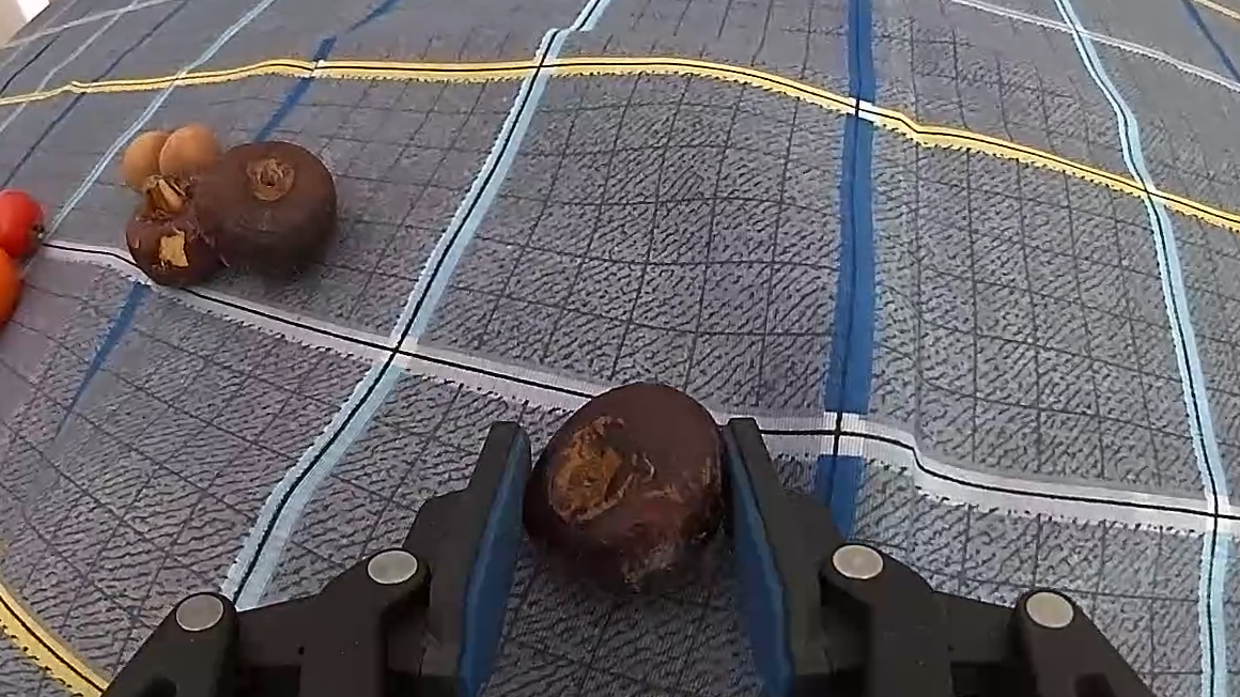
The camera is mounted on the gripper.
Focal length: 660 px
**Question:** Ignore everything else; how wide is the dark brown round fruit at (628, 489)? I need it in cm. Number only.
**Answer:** 3.3

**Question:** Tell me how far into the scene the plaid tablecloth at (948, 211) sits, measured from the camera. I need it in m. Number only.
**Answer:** 0.166

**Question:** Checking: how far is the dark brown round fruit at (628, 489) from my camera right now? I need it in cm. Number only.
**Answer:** 10.3

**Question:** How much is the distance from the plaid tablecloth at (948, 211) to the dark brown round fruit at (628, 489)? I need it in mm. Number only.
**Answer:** 121

